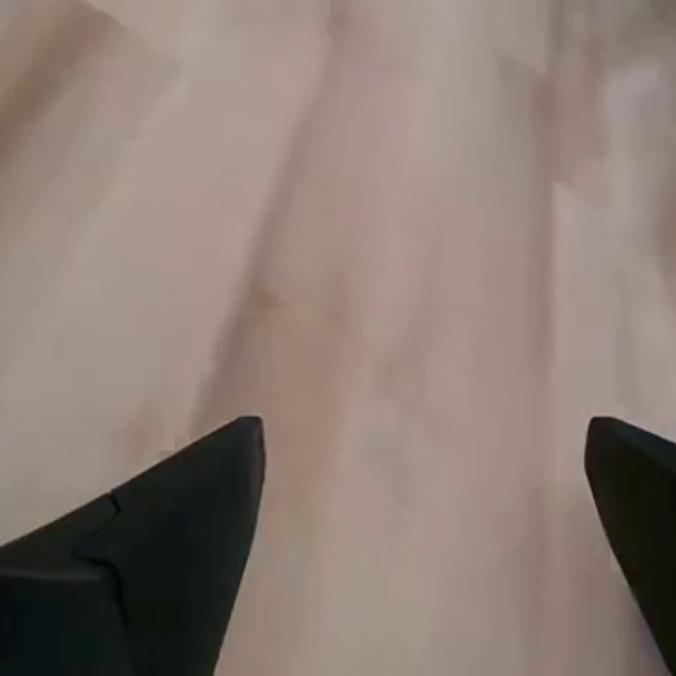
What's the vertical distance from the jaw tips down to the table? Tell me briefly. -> To bring its tips level with the table, the hand must descend 8.2 centimetres.
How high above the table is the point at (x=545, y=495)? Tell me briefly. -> Measured up from the table, the point at (x=545, y=495) is at 0.0 centimetres.
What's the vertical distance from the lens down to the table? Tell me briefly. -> The lens's height over the table is 16.6 centimetres.
